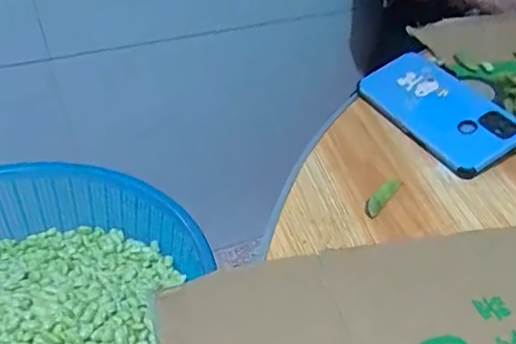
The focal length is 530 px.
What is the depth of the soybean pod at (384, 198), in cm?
43.8
